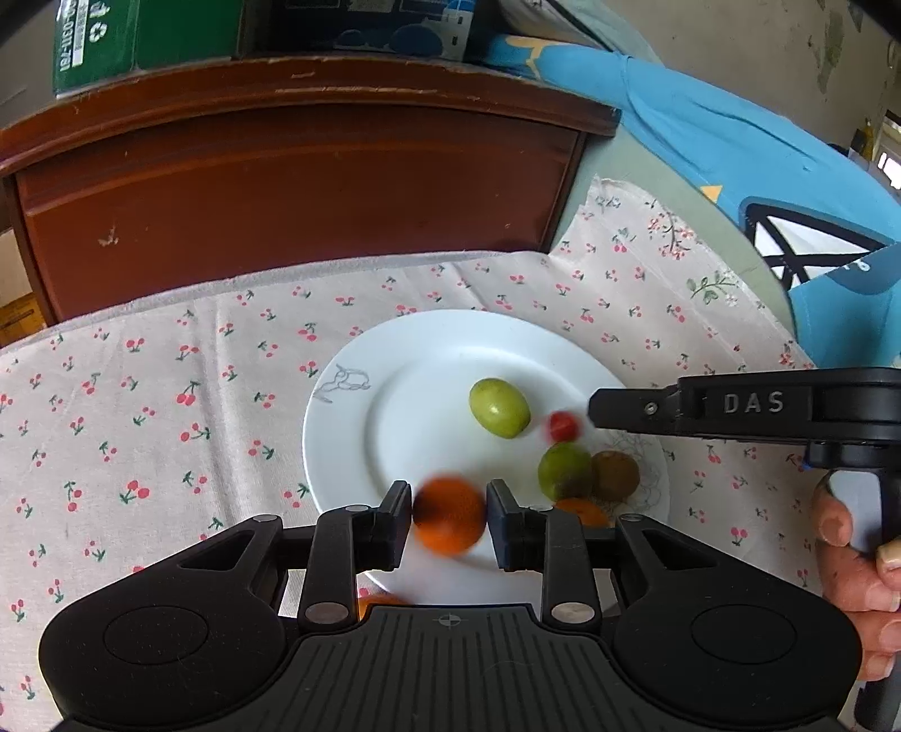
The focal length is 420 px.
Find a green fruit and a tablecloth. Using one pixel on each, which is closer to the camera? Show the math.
Green fruit: at (499, 407), depth ≈ 22.1 cm
Tablecloth: at (141, 406), depth ≈ 19.7 cm
Depths: 19.7 < 22.1
Answer: tablecloth
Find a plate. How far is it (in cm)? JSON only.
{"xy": [395, 361], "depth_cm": 24.8}
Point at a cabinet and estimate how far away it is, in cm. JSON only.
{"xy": [293, 181], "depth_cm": 23.7}
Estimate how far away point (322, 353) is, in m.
0.253
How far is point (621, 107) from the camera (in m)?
0.293
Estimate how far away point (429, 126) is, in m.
0.251
